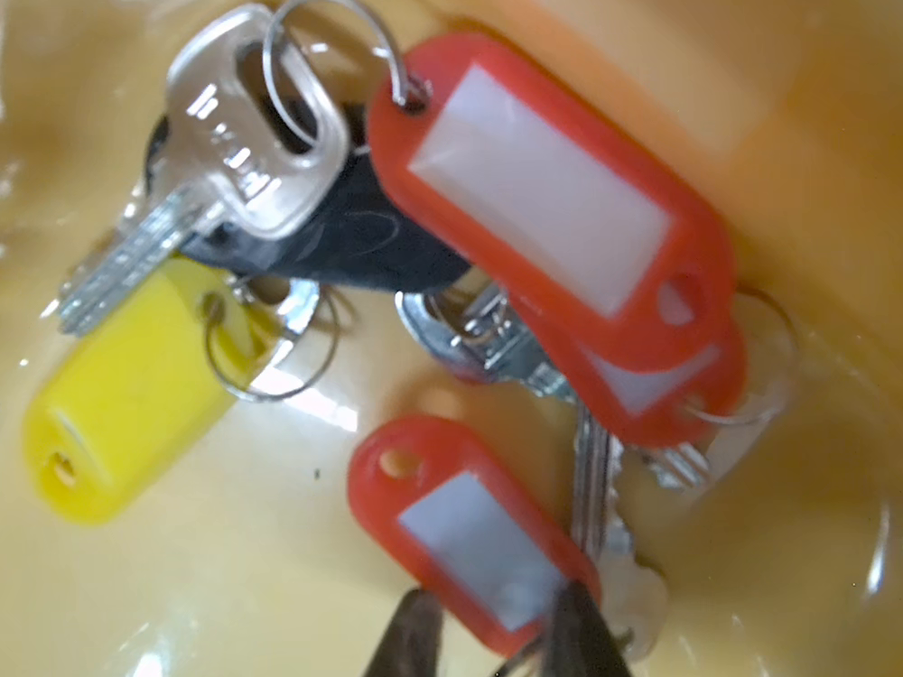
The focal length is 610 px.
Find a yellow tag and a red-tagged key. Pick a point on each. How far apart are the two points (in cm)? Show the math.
Yellow tag: at (130, 399), depth: about 9.0 cm
Red-tagged key: at (437, 500), depth: about 9.0 cm
Gap across the image: about 4.8 cm
Depth gap = 9.0 - 9.0 = 0.0 cm
Straight-line distance = sqrt(gap across the image^2 + depth gap^2) = sqrt(4.8^2 + 0.0^2) = 4.8 cm
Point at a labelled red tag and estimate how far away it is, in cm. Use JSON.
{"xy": [636, 403], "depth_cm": 8.0}
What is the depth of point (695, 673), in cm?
10.4
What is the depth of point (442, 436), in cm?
9.0
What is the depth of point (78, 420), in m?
0.091
